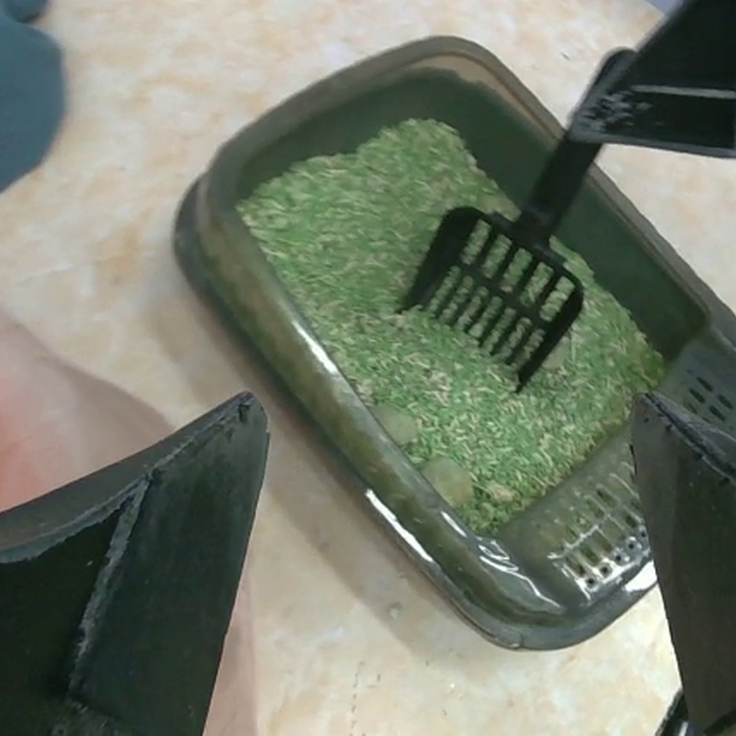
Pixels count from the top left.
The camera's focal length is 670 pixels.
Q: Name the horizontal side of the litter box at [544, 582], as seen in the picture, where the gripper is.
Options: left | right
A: left
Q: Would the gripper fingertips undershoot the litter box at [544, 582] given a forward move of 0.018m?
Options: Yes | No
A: Yes
